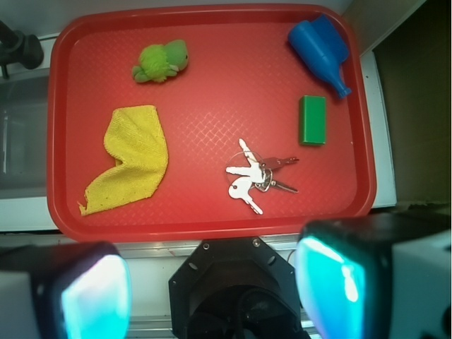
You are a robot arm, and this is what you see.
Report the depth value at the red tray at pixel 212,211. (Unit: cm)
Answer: 29.0 centimeters
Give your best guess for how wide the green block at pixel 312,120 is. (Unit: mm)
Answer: 33 millimeters
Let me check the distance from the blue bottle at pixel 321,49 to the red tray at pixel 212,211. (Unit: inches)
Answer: 9.8 inches
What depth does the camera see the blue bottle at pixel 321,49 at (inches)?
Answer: 11.3 inches
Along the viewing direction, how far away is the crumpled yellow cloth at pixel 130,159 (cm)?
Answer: 26.9 centimeters
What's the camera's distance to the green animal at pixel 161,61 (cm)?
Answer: 27.8 centimeters
